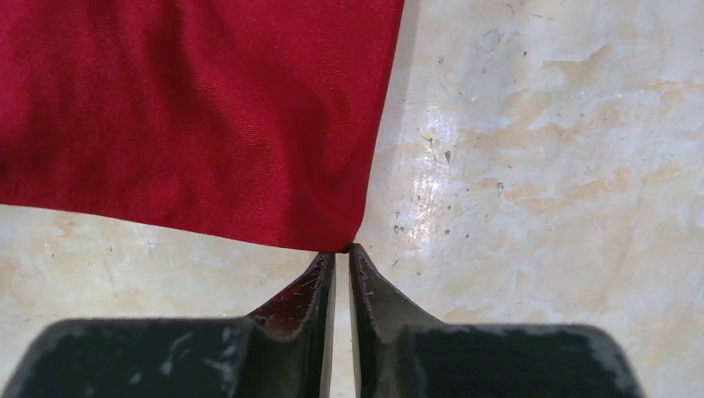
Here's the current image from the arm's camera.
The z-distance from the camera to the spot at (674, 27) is 15.0cm.
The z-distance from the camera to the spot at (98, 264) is 17.7cm.
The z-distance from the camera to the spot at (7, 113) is 15.1cm.
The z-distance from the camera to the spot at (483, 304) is 18.6cm.
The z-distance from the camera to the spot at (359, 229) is 17.4cm.
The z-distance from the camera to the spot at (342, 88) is 15.2cm.
